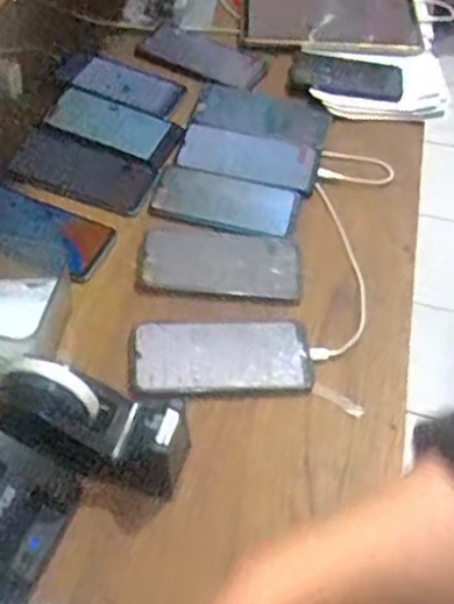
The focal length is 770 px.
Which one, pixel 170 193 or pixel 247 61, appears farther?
pixel 247 61

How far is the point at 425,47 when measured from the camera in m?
1.052

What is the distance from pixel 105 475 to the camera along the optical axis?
0.650 meters

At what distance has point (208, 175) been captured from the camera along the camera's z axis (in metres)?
0.882

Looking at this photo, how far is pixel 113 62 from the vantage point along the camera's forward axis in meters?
1.005

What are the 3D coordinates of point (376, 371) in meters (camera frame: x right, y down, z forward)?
(0.143, 0.066, 0.744)

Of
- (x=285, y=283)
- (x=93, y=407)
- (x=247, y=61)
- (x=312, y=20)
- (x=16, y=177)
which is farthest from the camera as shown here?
(x=312, y=20)

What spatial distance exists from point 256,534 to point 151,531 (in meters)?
0.087

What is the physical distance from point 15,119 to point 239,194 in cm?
29.1

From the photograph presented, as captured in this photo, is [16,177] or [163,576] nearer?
[163,576]

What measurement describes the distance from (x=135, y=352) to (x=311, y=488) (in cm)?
20.5

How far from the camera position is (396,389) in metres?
0.729

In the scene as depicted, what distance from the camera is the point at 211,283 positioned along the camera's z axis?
30.98 inches

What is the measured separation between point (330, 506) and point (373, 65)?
2.001ft

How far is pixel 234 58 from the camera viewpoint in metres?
1.027

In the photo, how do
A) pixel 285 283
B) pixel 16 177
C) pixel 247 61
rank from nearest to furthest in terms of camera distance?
pixel 285 283
pixel 16 177
pixel 247 61

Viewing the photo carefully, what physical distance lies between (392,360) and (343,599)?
378 mm

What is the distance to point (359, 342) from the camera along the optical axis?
2.506ft

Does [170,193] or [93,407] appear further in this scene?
[170,193]

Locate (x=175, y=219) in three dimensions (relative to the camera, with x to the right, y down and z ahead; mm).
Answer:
(-56, -90, 830)

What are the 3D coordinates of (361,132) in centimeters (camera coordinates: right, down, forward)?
(16.5, -20.9, 94.1)

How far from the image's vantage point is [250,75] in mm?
998

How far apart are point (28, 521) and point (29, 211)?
0.353 m
